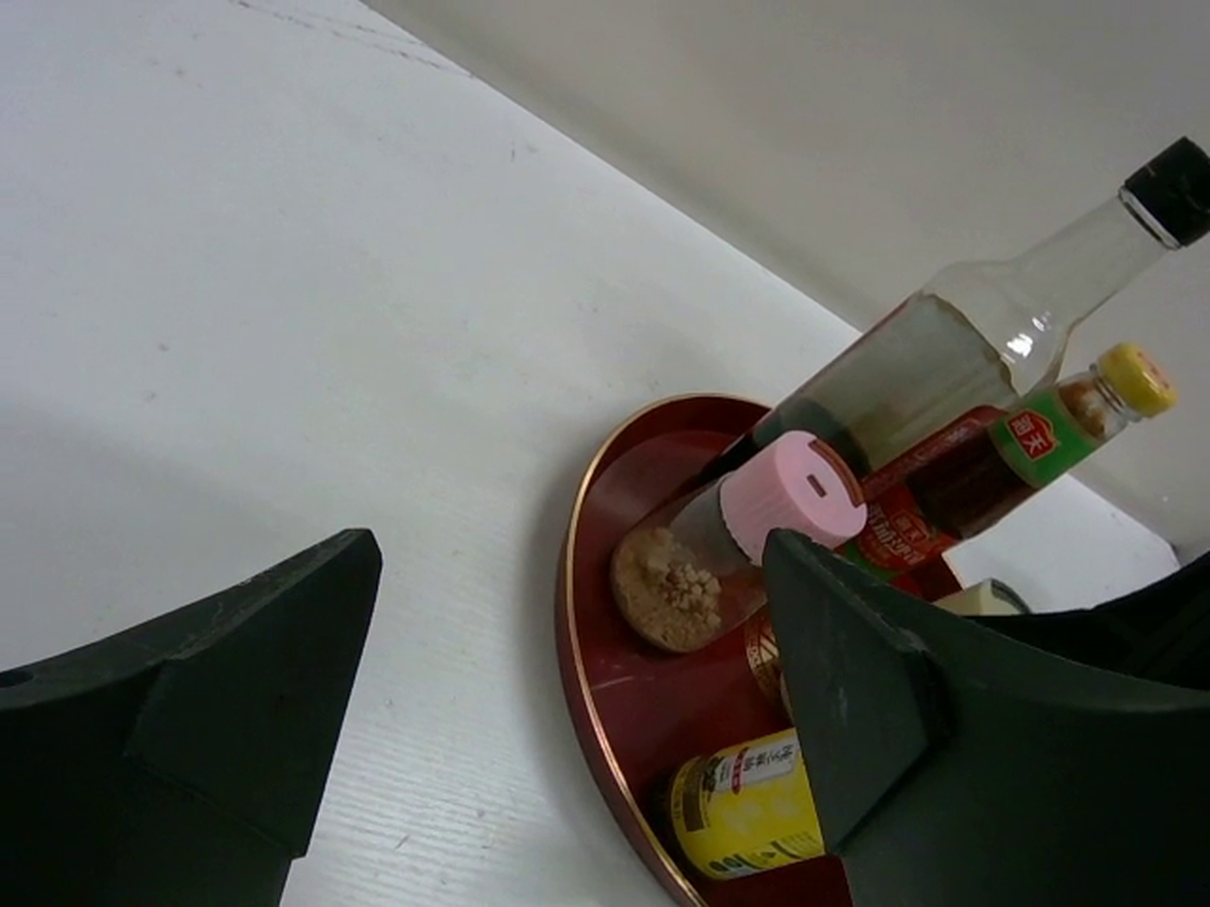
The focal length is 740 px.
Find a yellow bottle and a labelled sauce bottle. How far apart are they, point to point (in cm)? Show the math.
Yellow bottle: pixel (742, 804), depth ~ 25.2 cm
Labelled sauce bottle: pixel (976, 341), depth ~ 28.4 cm
Gap across the image ~ 19.1 cm
Depth gap = 28.4 - 25.2 = 3.2 cm
Distance = sqrt(gap across the image**2 + depth gap**2) = sqrt(19.1**2 + 3.2**2) = 19.4 cm
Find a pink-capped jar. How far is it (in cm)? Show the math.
Position in the image: (687, 581)
Opposite edges: (624, 616), (847, 467)
Apparent size = sqrt((847 - 624)**2 + (616 - 467)**2) = 268 px
Actual size ~ 11.4 cm
Distance from the camera = focal length * actual size / apparent size = 740 * 11.4 / 268 = 31.5 cm
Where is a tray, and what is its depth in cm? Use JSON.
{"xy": [653, 709], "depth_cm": 31.5}
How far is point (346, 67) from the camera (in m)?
0.448
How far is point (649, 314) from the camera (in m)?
0.480
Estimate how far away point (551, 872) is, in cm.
26.1
